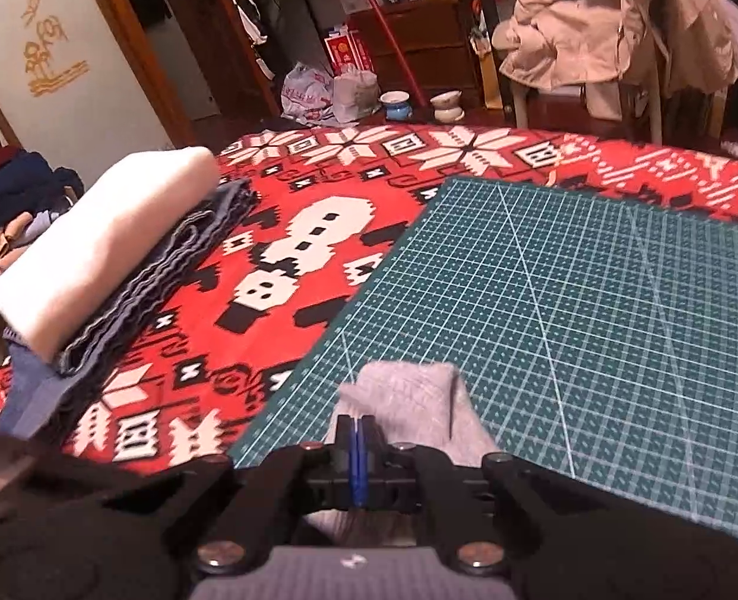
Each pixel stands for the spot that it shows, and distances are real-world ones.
| spatial distance the spot at pixel (324, 346) to the spot at pixel (557, 149) | 239 mm |
| straight-line distance the green cutting mat near (605, 296) to the spot at pixel (54, 372) | 358 mm |
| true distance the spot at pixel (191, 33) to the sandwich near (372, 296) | not found |
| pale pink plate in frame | NO |
